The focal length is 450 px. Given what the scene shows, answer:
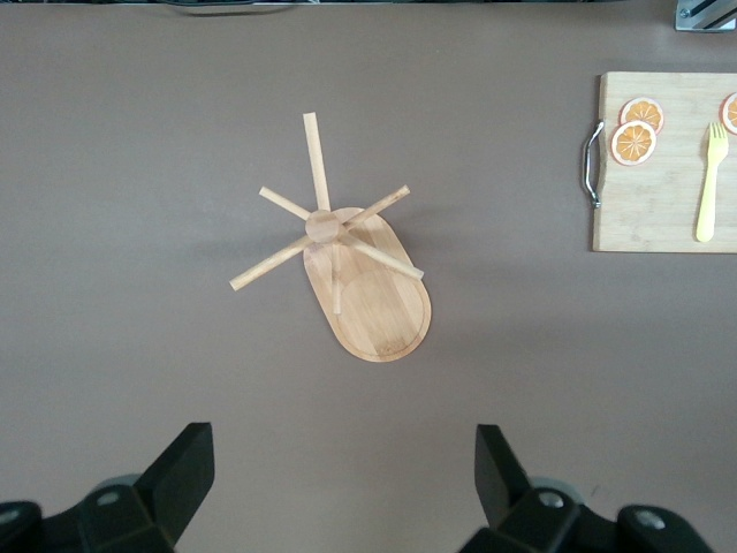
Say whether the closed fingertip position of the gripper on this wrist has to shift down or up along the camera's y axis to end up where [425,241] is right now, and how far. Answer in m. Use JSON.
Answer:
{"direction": "up", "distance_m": 0.117}

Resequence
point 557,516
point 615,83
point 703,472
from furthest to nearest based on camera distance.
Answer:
point 703,472
point 615,83
point 557,516

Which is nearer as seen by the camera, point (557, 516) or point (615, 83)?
point (557, 516)

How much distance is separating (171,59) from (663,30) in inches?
26.10

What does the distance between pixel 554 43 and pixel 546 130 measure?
0.382 feet

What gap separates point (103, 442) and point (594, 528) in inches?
27.68

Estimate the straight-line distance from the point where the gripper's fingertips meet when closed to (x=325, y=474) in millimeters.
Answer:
525

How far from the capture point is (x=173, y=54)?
0.589 meters

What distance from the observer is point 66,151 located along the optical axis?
1.952 ft

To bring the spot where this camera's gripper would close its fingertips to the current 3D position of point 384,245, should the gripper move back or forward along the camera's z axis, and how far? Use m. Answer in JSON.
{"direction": "forward", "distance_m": 0.440}

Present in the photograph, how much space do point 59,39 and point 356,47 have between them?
1.283ft

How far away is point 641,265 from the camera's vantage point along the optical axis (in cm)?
62.5

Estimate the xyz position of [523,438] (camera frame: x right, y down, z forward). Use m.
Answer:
(0.218, 0.226, 0.641)

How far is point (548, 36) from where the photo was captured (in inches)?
23.49

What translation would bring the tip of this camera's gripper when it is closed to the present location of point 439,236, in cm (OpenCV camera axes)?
(10.3, -12.4, 45.2)

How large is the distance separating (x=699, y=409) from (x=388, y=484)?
0.465 meters

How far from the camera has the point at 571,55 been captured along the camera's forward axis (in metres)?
0.599

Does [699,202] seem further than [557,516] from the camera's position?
Yes

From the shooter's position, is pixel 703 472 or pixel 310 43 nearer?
pixel 310 43

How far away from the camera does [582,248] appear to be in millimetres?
621

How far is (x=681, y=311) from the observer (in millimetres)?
632

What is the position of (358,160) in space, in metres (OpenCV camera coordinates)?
(-0.018, -0.163, 0.605)

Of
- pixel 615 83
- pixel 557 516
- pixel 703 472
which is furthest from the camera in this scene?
pixel 703 472

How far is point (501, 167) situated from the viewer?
24.02 inches

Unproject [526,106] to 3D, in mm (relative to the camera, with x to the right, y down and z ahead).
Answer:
(211, -238, 604)

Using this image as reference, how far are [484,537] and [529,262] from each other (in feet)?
1.888

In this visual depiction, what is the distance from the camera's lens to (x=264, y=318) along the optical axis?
619 millimetres
